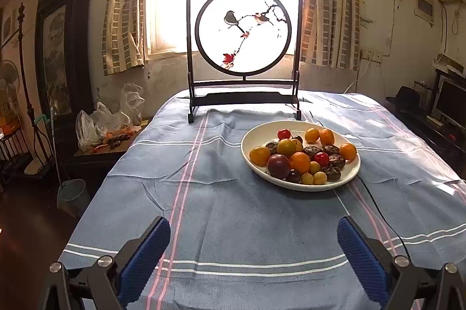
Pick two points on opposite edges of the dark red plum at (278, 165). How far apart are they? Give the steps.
Actual size ≈ 4.4 cm
Opposite edges: (267, 161), (289, 170)
Size in the image = √((289 − 267)² + (170 − 161)²) = 24 px
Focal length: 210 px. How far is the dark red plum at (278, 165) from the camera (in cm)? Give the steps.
Depth = focal length × actual size ÷ size in the image = 210 × 4.4 ÷ 24 = 38.5 cm
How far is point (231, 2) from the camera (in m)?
0.470
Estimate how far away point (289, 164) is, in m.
0.373
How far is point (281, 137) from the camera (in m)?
0.485
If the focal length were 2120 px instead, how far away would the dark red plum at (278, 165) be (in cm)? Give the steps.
Depth = focal length × actual size ÷ size in the image = 2120 × 4.4 ÷ 24 = 388.7 cm
